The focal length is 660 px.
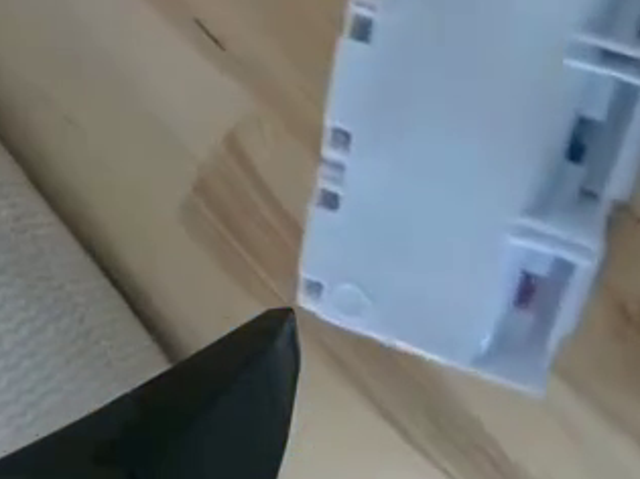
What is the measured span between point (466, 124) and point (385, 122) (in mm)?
13

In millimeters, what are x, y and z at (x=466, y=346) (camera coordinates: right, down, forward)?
(27, 19, 117)

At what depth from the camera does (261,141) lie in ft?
0.508

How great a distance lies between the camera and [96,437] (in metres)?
0.068

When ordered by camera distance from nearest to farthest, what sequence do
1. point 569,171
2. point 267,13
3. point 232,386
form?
point 232,386
point 569,171
point 267,13

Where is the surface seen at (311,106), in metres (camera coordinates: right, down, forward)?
(-0.001, -0.029, 0.146)

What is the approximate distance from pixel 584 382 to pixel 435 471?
48 millimetres

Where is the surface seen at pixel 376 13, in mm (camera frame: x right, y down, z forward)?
(9, -35, 101)

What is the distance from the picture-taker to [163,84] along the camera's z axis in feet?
0.529

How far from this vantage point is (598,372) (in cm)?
13.8

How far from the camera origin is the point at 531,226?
10.3cm

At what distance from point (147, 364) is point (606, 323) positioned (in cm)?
11.8

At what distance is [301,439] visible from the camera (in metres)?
0.183

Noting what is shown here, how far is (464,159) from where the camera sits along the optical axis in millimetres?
104

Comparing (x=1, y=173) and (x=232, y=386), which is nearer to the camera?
(x=232, y=386)

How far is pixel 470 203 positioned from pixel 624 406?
6.9 centimetres

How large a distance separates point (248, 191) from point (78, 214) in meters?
0.055

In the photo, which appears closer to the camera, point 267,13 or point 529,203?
point 529,203

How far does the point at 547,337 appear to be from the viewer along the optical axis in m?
0.115

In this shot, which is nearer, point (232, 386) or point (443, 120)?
point (232, 386)

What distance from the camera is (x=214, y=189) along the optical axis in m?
0.166

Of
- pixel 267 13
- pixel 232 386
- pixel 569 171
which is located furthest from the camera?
pixel 267 13

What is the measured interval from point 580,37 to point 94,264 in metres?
0.141
